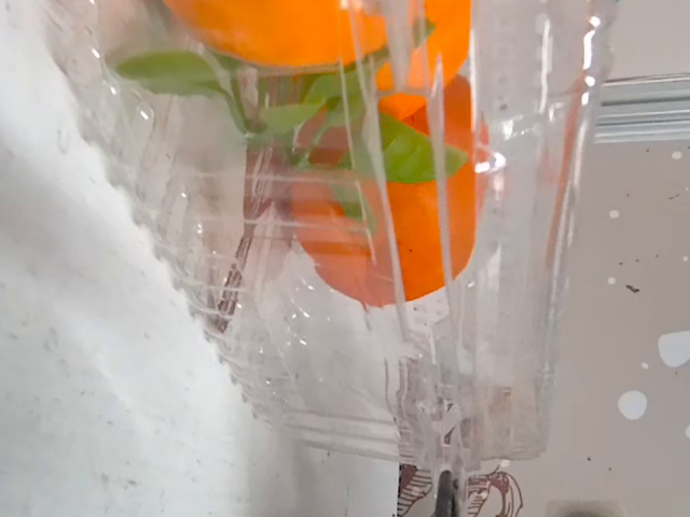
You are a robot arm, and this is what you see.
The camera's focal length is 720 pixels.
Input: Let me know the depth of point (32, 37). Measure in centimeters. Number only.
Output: 12.2
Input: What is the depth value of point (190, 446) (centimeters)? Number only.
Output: 18.2
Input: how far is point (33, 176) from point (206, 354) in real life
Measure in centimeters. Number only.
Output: 8.5
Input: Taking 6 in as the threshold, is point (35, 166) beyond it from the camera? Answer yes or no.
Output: No.
